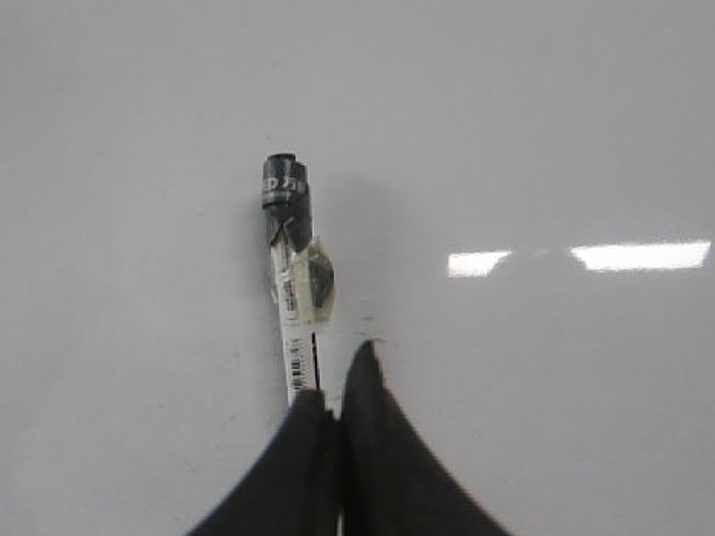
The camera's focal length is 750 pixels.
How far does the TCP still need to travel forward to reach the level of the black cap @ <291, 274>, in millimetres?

209 millimetres.

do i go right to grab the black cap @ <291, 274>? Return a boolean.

False

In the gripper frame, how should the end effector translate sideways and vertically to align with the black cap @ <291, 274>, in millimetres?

21 millimetres left, 43 millimetres down.

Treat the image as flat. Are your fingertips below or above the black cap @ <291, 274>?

Below.

